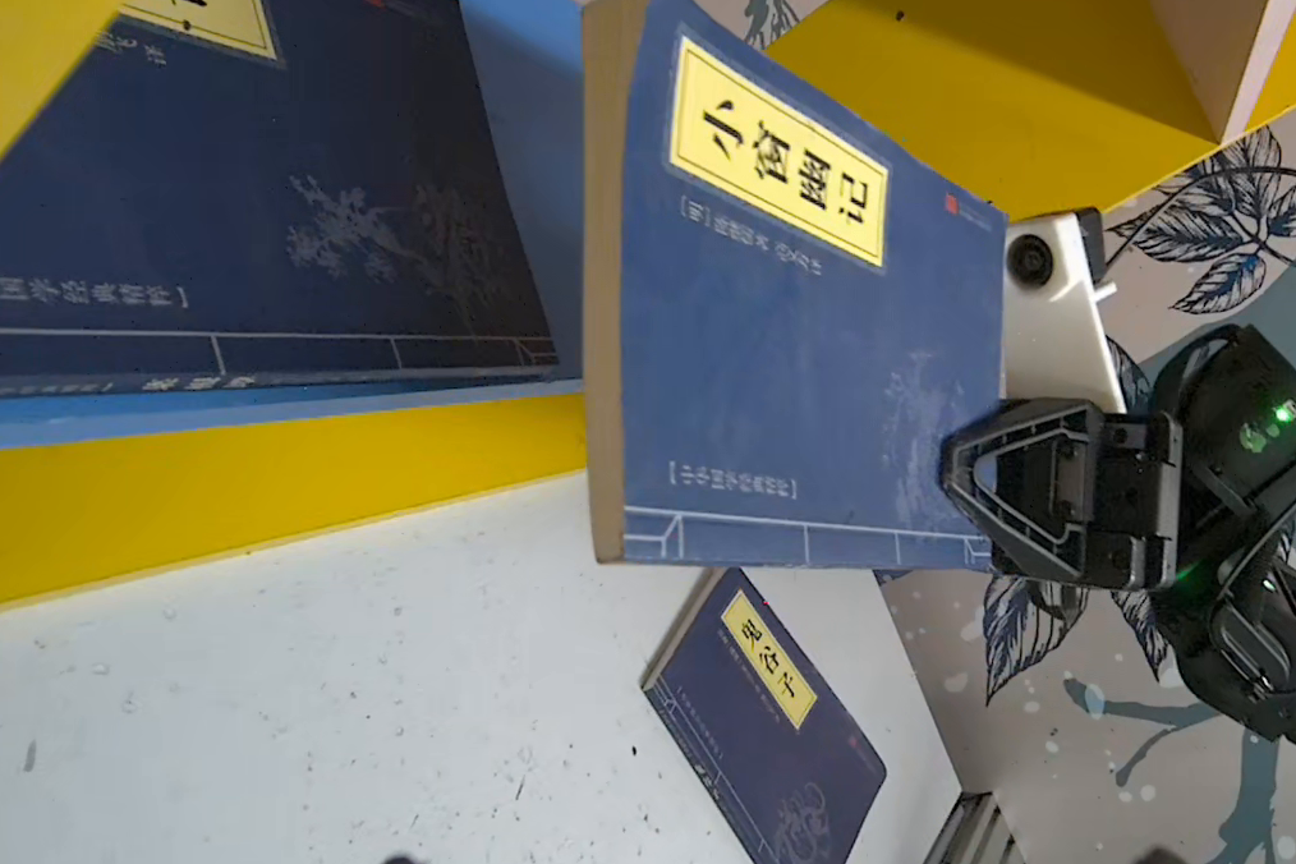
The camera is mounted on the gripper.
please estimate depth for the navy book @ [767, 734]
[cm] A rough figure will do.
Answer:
56 cm.
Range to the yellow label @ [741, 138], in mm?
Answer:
222 mm.
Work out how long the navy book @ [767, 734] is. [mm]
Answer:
191 mm.
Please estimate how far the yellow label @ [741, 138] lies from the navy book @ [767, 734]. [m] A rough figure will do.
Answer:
0.43 m.
